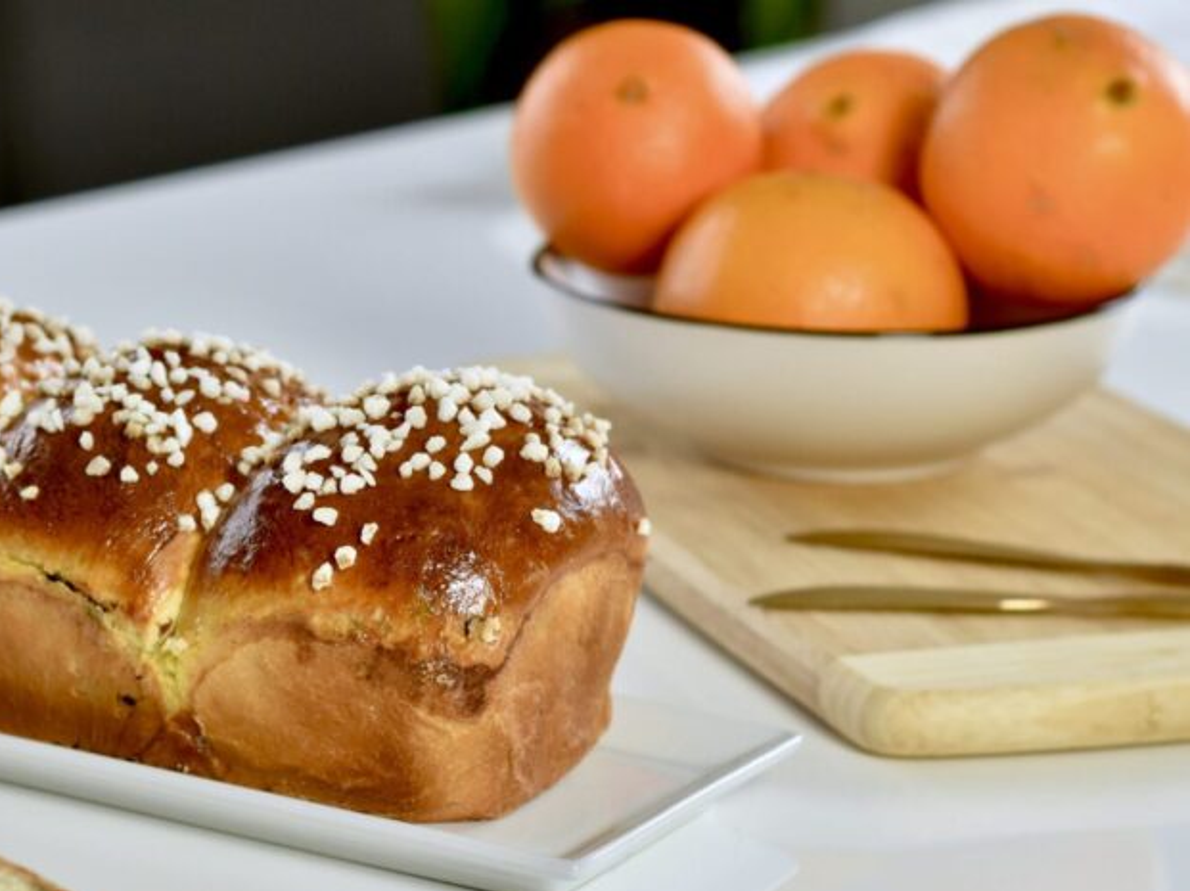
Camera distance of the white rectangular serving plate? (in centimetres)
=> 85.3 centimetres.
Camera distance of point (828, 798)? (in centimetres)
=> 92.7 centimetres.
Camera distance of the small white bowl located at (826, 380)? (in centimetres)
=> 107.0 centimetres.
